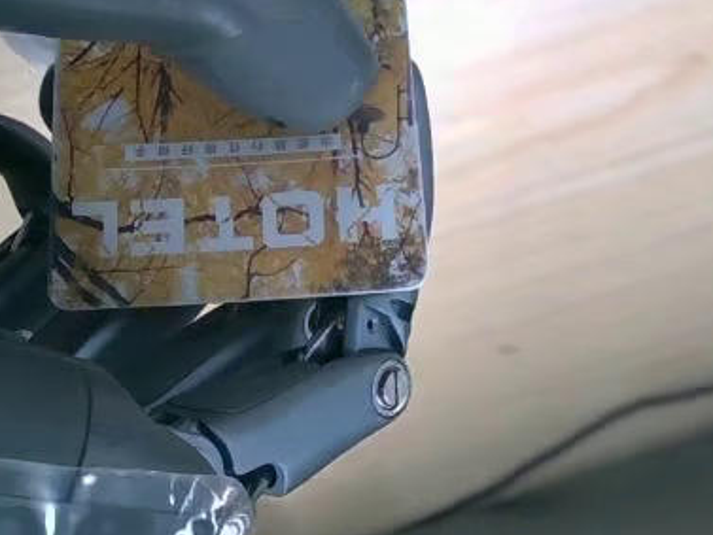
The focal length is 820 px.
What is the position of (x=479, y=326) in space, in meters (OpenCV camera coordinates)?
(0.045, 0.021, 0.298)

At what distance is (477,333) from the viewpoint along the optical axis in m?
0.300

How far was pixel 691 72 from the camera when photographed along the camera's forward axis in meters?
0.250

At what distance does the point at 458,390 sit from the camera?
0.317 m

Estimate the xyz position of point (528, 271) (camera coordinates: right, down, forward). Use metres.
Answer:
(0.060, 0.001, 0.286)

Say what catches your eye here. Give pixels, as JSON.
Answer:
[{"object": "card", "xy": [195, 184]}]

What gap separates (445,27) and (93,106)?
125 millimetres

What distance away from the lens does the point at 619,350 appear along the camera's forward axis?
32.5cm

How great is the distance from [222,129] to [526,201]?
16.2 cm

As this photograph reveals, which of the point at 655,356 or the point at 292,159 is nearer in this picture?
the point at 292,159

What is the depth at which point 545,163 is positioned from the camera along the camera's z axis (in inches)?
10.18

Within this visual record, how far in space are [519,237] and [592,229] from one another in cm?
2.7

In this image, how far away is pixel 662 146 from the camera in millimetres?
265

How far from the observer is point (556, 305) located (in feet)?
0.984

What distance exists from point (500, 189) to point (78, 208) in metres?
0.166

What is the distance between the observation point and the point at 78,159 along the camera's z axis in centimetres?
12.1

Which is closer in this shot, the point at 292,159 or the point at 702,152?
the point at 292,159
